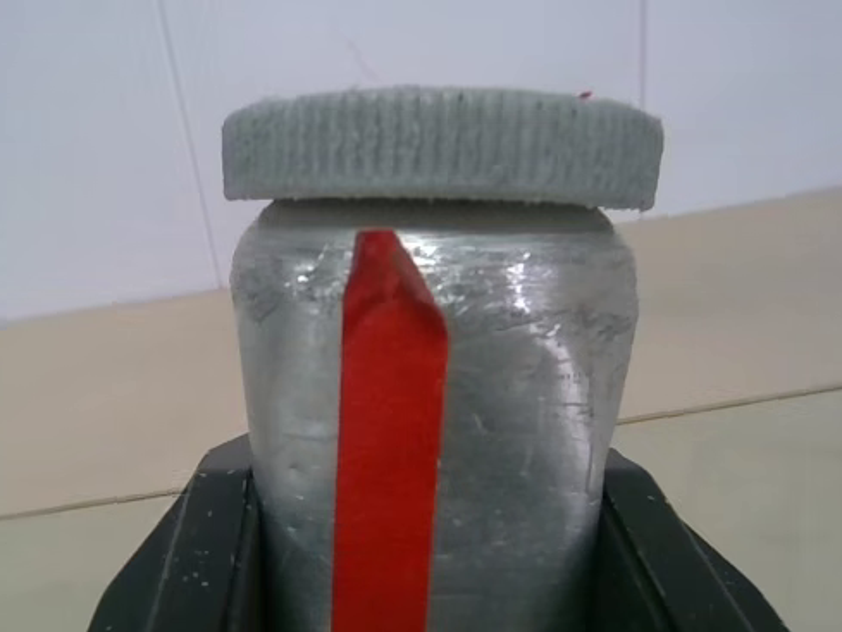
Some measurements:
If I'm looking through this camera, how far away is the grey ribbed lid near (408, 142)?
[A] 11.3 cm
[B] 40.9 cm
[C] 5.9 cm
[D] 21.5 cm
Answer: [C] 5.9 cm
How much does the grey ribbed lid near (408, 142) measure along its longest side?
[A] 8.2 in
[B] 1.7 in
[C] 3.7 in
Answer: [B] 1.7 in
